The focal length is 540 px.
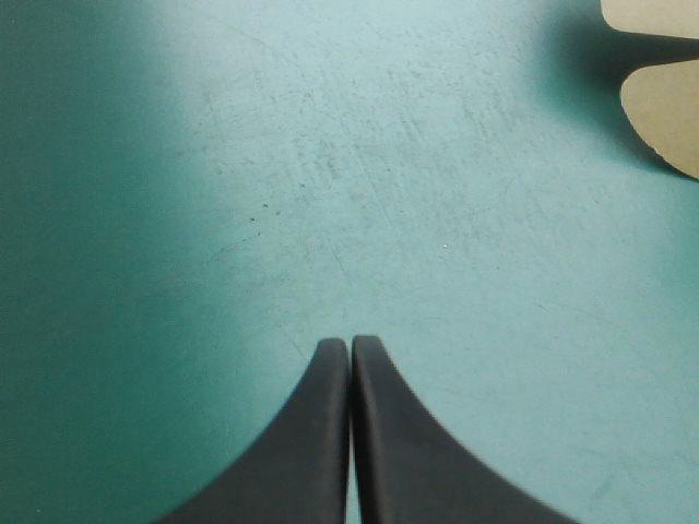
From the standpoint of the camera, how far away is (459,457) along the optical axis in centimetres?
7.2

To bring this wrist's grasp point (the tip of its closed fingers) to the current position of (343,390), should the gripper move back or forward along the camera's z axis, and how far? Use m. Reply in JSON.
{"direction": "back", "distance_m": 0.027}

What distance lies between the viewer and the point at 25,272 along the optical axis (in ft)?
1.021

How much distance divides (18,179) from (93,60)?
0.412ft

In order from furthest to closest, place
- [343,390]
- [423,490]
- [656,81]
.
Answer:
[656,81]
[343,390]
[423,490]

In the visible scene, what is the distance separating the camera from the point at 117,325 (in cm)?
29.4

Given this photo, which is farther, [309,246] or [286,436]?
[309,246]

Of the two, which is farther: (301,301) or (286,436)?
(301,301)

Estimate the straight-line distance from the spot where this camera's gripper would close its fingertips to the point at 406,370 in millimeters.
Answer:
173

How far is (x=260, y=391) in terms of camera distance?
0.276 metres

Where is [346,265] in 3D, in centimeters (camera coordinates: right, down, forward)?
(0.1, 1.8, 32.3)

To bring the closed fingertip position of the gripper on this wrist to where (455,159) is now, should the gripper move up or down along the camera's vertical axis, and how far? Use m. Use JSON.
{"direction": "up", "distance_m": 0.084}

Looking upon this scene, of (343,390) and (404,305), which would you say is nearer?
(343,390)

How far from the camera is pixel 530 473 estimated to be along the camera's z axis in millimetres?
258

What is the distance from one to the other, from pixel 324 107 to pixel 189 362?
0.702 feet

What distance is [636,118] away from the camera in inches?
15.27

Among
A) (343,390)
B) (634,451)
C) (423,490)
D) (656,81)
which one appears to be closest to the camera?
(423,490)

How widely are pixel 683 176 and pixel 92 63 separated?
0.441 m

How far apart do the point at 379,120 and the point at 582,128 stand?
0.492 ft

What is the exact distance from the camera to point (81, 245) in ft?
1.063

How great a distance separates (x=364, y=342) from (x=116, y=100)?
14.05 inches

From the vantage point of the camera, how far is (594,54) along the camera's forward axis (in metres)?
0.455

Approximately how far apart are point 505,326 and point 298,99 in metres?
0.225

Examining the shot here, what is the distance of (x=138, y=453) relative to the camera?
25.6 cm

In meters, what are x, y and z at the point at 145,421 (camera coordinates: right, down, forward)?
(-0.097, 0.091, 0.265)

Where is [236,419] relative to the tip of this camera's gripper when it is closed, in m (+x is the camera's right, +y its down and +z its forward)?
(-0.055, 0.059, 0.147)

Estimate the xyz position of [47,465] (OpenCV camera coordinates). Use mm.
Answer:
(-137, 106, 251)
